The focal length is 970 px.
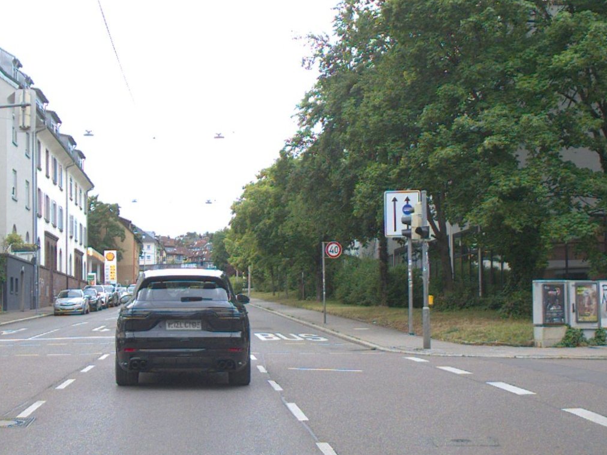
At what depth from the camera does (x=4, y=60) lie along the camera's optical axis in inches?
2173

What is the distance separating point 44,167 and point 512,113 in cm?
4481

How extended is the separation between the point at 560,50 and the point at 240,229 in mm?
46895

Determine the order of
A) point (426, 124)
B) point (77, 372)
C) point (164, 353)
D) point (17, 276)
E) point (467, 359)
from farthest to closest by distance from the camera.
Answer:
point (17, 276) > point (426, 124) > point (467, 359) > point (77, 372) > point (164, 353)

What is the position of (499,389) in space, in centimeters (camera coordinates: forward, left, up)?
(1340, -267, -211)

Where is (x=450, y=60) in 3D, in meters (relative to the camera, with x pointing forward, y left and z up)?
(32.46, -4.78, 5.21)

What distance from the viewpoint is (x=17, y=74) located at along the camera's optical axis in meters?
56.4

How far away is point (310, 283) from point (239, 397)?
196ft

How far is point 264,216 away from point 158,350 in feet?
191

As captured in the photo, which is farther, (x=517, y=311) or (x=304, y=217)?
(x=304, y=217)

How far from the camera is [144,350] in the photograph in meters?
13.0

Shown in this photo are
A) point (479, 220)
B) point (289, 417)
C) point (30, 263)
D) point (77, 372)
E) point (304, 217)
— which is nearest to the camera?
point (289, 417)

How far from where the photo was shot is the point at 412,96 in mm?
31052

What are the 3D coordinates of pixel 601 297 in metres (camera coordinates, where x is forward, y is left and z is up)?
(23.68, -7.09, -1.60)

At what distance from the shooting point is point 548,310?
22910mm

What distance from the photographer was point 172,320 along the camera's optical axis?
42.8 ft

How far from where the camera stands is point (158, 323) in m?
13.0

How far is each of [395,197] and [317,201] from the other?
1349cm

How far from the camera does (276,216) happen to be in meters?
59.4

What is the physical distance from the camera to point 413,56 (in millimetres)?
30193

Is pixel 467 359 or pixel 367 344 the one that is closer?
pixel 467 359

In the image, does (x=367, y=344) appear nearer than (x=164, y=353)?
No

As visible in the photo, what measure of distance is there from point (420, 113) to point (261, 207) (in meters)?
41.3
